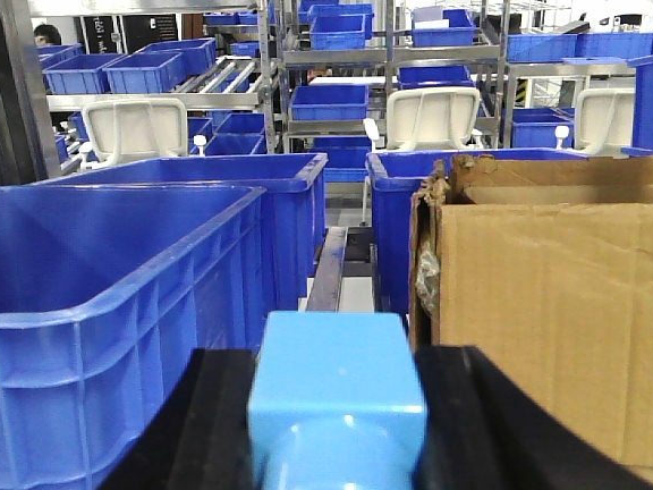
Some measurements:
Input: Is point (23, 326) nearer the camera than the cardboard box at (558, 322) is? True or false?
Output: true
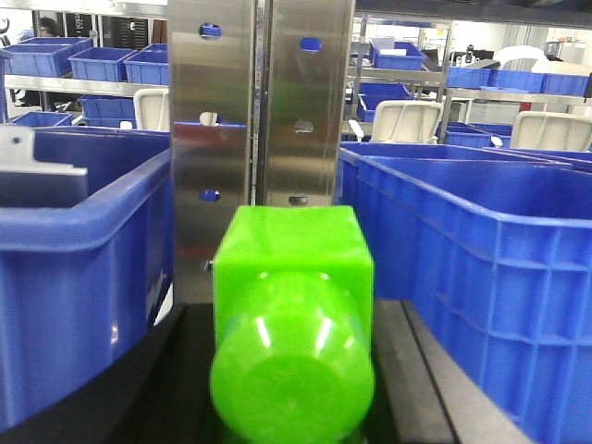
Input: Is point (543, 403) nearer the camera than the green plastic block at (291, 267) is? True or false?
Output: false
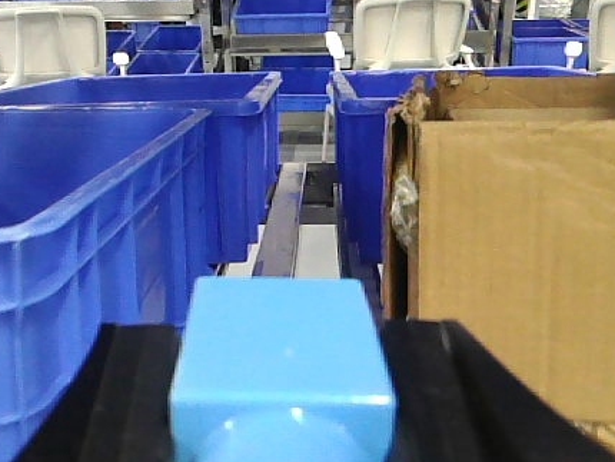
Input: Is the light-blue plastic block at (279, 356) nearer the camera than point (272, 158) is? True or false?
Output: true
